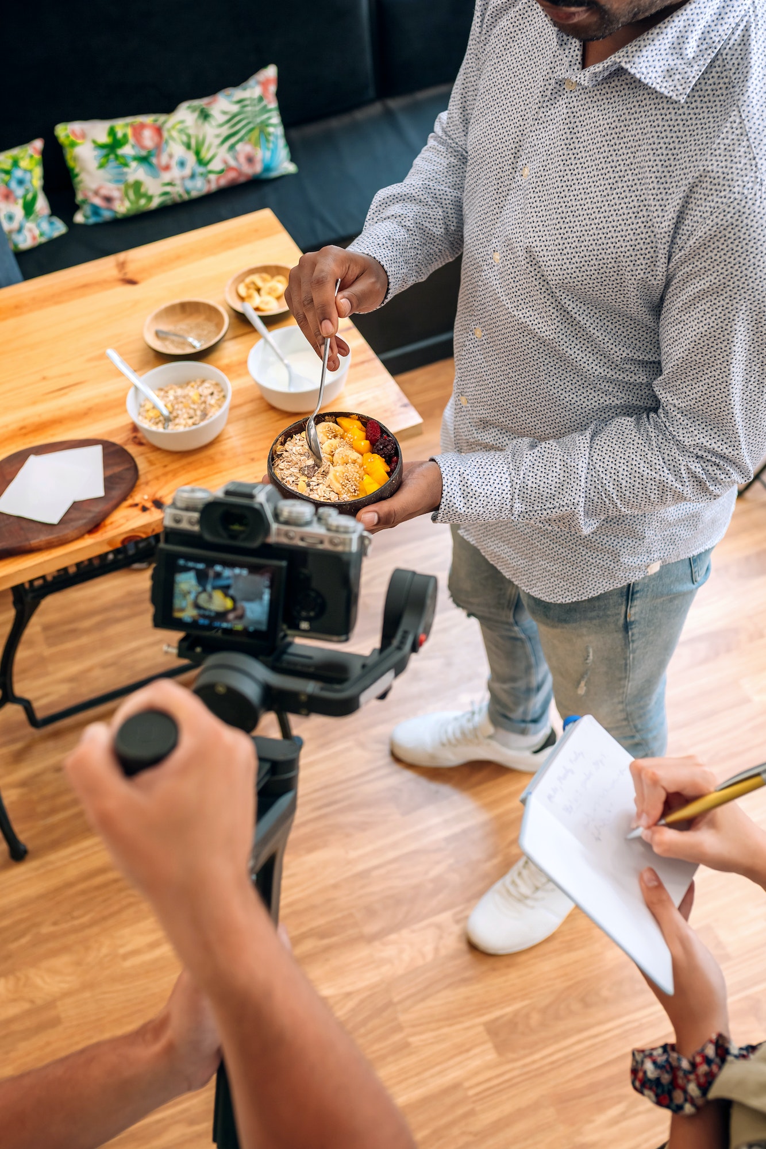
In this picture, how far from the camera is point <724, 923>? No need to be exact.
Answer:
The depth is 1.52 m.
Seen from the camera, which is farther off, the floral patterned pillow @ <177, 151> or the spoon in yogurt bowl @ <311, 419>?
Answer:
The floral patterned pillow, by depth.
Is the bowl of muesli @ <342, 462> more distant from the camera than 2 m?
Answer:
no
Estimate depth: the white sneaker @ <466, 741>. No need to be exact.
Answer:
Looks like 1.64 m.
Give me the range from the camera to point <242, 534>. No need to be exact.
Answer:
That's 0.77 m.
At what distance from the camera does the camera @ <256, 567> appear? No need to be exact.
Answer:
The depth is 0.77 m.
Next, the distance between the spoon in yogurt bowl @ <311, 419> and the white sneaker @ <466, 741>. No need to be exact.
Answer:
Somewhere around 0.72 m.
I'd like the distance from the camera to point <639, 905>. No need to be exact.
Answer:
Depth: 0.96 m.
